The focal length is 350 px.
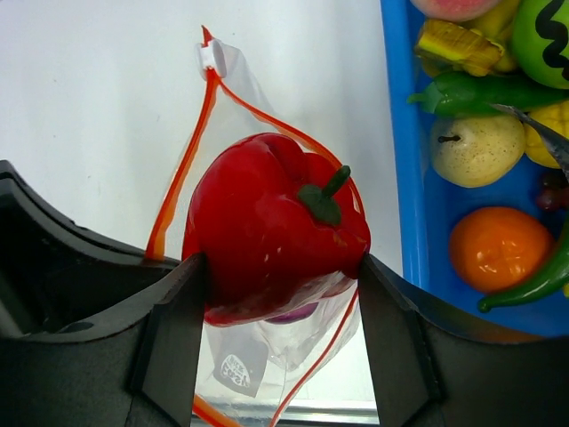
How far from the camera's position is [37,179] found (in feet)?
1.926

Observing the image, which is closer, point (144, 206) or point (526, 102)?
point (526, 102)

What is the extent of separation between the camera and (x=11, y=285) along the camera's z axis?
0.121 m

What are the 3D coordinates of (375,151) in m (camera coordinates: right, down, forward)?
(0.095, -0.071, 0.376)

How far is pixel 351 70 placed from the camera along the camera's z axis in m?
0.384

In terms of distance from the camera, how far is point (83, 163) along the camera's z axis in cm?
54.5

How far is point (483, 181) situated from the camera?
11.41 inches

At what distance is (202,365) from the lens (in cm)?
46.7

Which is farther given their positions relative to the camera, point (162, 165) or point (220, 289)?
point (162, 165)

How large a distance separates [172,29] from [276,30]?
0.158m

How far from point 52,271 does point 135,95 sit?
1.437 ft

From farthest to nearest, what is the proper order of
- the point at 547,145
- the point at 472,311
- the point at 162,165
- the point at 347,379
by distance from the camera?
the point at 162,165 → the point at 347,379 → the point at 472,311 → the point at 547,145

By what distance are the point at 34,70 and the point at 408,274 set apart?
2.235 feet

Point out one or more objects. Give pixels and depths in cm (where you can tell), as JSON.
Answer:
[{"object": "red pepper", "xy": [259, 227], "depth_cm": 12.5}, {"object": "zip-top bag", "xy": [268, 348]}]

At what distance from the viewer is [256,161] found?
0.436 ft

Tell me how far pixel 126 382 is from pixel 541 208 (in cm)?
34.6

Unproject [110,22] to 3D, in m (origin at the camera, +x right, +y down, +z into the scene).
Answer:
(-0.267, -0.292, 0.517)

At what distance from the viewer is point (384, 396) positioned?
108 mm
